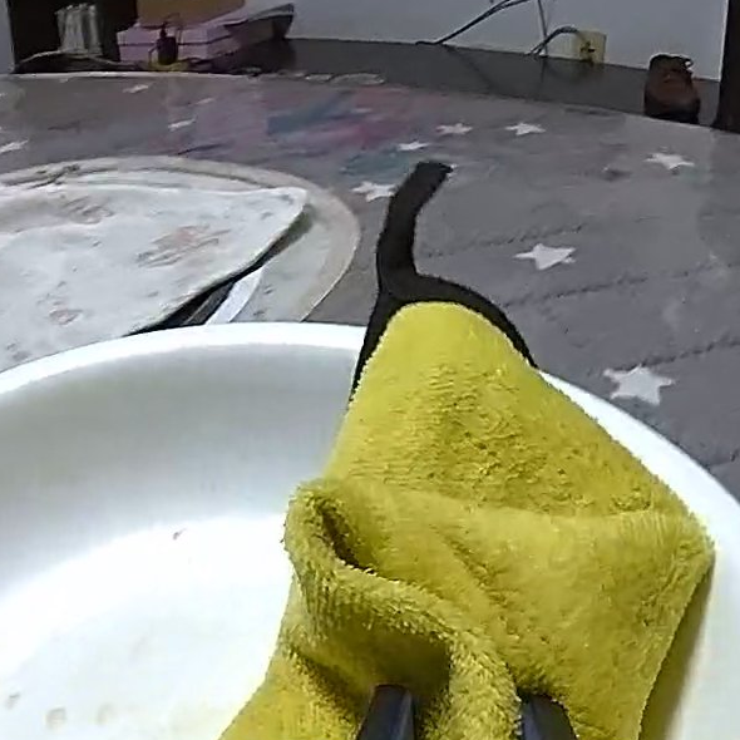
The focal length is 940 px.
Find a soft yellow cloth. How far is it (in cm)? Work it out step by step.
Location: (479, 548)
Opposite edges: (285, 617), (653, 686)
Apparent size = √((653 − 285)² + (686 − 617)²) = 374 px
Actual size ≈ 6.0 cm
Distance from the camera = focal length × actual size / apparent size = 940 × 6.0 / 374 = 15.1 cm
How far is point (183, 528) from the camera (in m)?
0.232
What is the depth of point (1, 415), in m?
0.214
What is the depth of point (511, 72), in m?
2.126
